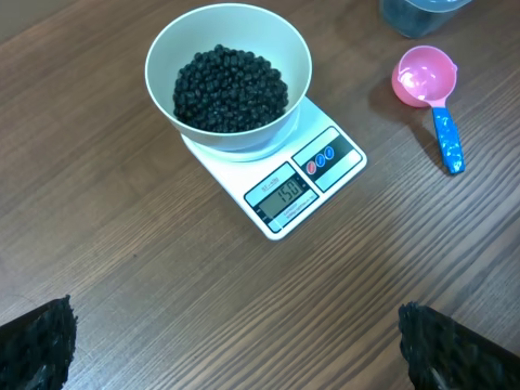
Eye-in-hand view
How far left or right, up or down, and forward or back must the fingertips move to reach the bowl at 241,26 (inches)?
left by 0.2 inches / up by 2.8 inches / forward by 14.6 inches

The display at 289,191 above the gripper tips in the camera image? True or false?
true

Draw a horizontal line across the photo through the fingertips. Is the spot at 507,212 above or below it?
above

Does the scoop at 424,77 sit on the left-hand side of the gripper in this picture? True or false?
false

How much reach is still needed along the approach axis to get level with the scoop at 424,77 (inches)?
15.0 inches

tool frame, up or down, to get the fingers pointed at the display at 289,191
down

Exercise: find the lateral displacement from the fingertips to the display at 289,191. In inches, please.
right by 1.9 inches

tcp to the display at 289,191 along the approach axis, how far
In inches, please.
11.2 inches

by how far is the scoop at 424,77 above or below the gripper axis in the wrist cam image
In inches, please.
up by 0.5 inches

